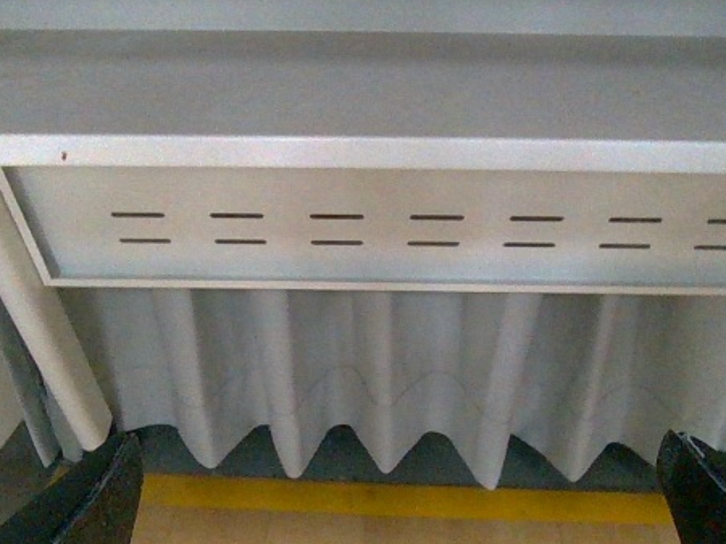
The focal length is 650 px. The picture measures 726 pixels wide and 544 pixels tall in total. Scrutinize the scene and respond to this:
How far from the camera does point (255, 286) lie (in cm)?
58.4

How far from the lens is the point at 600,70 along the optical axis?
505 millimetres

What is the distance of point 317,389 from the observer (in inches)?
30.01

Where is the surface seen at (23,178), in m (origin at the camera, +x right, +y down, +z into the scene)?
(-0.277, -0.076, 0.514)

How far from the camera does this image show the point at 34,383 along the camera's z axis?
0.724 metres

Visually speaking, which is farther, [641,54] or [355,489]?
[355,489]

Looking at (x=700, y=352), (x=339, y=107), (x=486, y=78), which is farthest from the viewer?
(x=700, y=352)

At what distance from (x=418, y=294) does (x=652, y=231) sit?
247 mm

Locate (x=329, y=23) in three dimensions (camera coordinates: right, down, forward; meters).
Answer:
(-0.028, -0.205, 0.542)

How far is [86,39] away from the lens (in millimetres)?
539

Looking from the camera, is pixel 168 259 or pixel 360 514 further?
pixel 360 514

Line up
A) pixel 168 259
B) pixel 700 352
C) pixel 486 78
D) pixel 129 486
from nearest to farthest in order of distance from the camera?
pixel 129 486, pixel 486 78, pixel 168 259, pixel 700 352

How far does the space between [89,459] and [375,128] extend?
1.035ft

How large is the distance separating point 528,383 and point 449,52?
1.419 ft

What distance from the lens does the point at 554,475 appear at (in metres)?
0.853

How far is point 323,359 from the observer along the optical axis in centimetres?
74.9

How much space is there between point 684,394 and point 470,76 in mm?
458

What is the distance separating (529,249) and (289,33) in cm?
27.8

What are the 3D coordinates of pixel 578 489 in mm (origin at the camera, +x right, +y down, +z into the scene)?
(278, 282, 830)

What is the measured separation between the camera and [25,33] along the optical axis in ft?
1.765

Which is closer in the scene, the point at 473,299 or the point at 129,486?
the point at 129,486

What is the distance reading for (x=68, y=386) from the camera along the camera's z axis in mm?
635

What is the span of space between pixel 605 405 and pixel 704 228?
0.987ft
